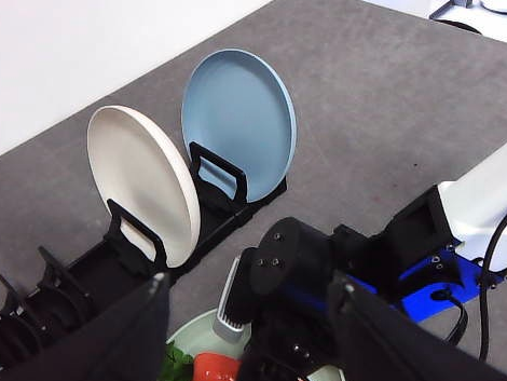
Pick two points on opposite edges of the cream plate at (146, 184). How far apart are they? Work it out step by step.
True span ~ 19.5 cm
Opposite edges: (106, 106), (184, 262)
Span in pixels = sqrt((184 - 106)**2 + (262 - 106)**2) = 174 px
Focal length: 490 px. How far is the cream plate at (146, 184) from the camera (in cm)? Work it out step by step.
Distance from the camera = focal length * true span / span in pixels = 490 * 19.5 / 174 = 54.9 cm
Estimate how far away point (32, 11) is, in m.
0.754
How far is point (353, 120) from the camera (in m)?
0.785
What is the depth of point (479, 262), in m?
0.350
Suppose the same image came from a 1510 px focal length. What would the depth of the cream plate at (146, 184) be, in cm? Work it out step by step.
Distance from the camera = focal length * true span / span in pixels = 1510 * 19.5 / 174 = 169.2 cm
